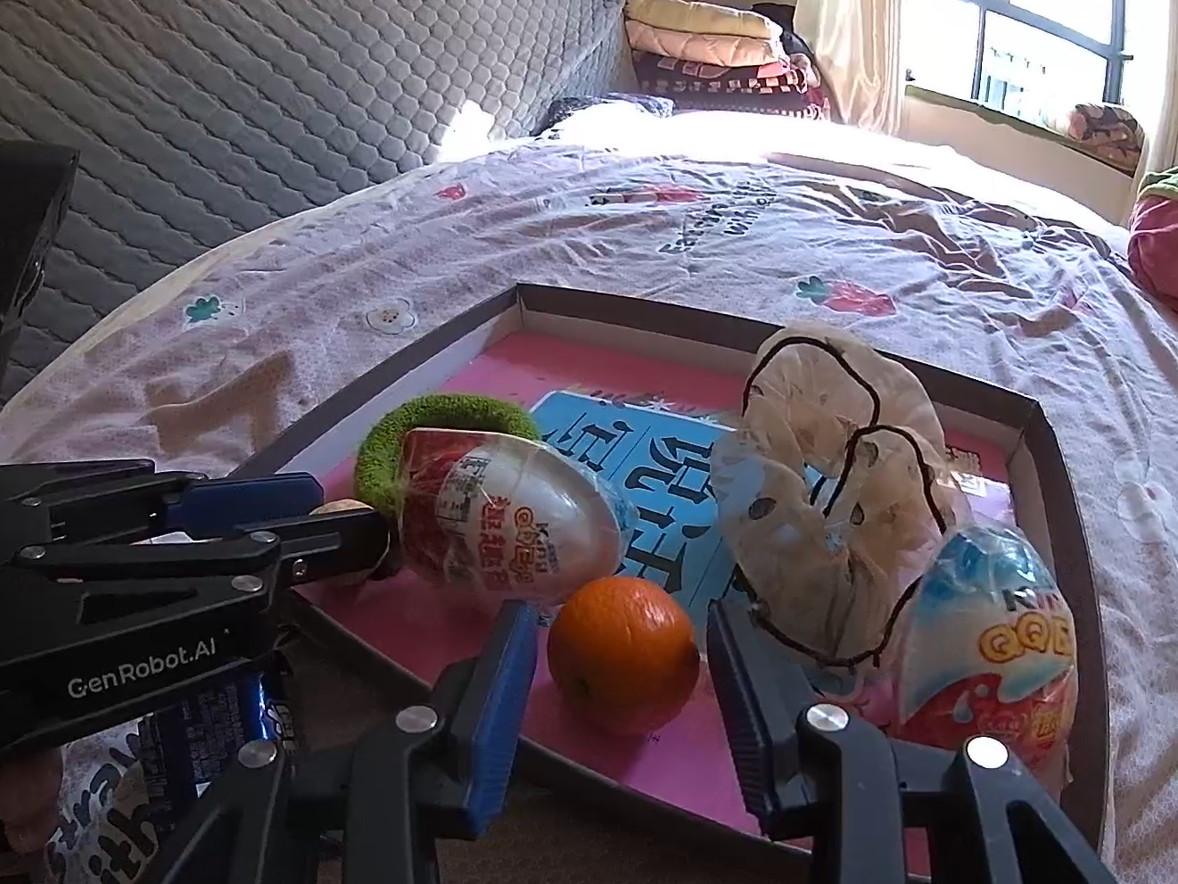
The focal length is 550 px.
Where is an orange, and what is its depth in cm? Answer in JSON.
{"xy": [621, 652], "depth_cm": 11.2}
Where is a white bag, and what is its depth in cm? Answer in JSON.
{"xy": [818, 492], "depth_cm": 15.8}
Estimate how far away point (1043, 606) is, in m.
0.094
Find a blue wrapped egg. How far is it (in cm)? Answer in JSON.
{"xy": [988, 652], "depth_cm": 9.3}
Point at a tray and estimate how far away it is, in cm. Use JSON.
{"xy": [1050, 492], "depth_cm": 17.8}
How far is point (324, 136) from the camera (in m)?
0.636
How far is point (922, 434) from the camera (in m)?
0.152
